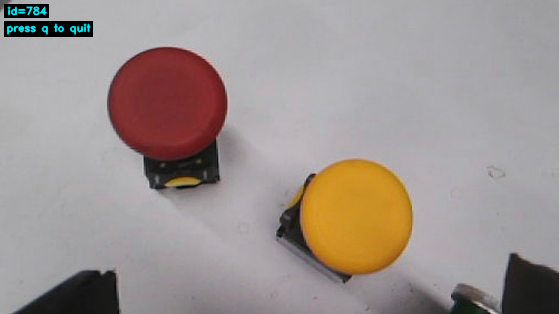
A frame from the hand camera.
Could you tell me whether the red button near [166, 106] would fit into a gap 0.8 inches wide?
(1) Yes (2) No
(2)
